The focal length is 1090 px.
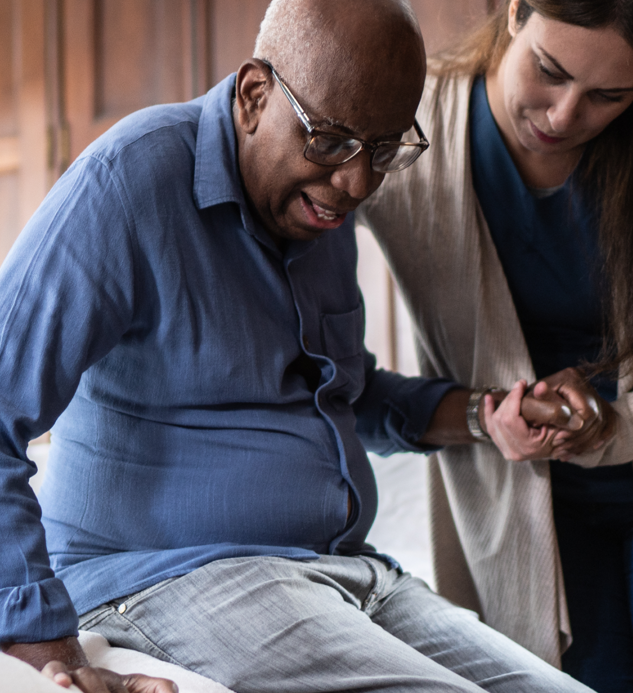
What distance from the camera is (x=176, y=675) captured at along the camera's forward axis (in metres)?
1.01

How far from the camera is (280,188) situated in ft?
3.76

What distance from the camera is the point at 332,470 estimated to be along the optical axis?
118cm

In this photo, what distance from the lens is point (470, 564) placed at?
1537 mm

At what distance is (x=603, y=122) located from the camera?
1.38 m

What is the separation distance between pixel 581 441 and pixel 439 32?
1.55 meters

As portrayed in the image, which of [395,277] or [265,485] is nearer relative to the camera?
[265,485]

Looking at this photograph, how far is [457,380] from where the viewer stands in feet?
5.14

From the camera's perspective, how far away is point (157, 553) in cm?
109

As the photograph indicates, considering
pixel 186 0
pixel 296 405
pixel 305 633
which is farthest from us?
pixel 186 0

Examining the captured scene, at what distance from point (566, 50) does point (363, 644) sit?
75cm

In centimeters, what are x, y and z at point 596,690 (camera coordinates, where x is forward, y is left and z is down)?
(146, -38, 46)

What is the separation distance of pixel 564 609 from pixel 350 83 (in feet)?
2.49

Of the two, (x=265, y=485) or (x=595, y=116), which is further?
(x=595, y=116)

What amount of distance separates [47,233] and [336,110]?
305mm

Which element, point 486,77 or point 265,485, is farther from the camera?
point 486,77

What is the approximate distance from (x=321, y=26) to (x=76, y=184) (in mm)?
290

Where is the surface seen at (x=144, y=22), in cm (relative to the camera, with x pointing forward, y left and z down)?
(301, 47, -89)

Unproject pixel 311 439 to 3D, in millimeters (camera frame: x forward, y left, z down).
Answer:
(1168, 5, 99)

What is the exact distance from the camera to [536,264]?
4.93ft

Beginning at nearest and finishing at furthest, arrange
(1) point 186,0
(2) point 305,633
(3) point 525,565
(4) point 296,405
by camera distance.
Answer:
(2) point 305,633, (4) point 296,405, (3) point 525,565, (1) point 186,0

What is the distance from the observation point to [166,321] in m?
1.10

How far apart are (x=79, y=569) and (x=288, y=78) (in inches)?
21.2
